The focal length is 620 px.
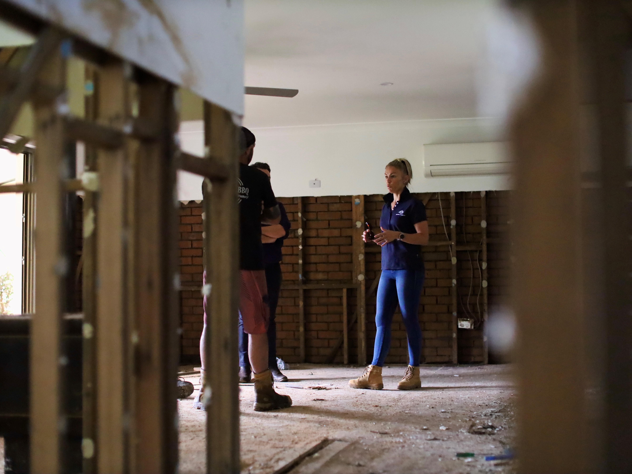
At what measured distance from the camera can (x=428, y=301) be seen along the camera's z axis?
6.08m

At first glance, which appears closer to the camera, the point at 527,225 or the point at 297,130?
the point at 527,225

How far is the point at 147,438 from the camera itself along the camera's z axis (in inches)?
56.2

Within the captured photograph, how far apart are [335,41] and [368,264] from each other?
8.47 feet

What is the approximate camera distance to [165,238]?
4.81 ft

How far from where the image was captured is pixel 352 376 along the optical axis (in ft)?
16.2

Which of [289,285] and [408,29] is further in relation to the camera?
[289,285]

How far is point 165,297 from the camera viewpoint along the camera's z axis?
1462 mm

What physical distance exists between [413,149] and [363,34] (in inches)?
92.0

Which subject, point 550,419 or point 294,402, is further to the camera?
point 294,402

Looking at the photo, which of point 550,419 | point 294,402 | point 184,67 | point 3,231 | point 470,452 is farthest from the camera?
point 3,231

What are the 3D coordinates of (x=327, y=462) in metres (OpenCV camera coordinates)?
(0.04, 0.78, 2.14)

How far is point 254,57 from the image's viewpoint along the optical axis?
450cm

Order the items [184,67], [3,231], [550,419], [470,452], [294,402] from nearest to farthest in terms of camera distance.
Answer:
[550,419], [184,67], [470,452], [294,402], [3,231]

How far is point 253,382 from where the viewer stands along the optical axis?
399cm

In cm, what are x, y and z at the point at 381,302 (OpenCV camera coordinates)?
(41, 42, 391)

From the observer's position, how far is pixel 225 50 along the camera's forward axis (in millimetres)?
1711

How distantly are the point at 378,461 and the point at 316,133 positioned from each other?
4.72 metres

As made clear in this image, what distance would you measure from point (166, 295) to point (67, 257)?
2.20ft

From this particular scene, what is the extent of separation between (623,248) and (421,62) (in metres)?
3.91

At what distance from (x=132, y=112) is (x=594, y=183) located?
0.95m

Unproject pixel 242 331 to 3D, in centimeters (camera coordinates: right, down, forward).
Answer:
(-48, 62, 407)

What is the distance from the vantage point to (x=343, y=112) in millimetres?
5978
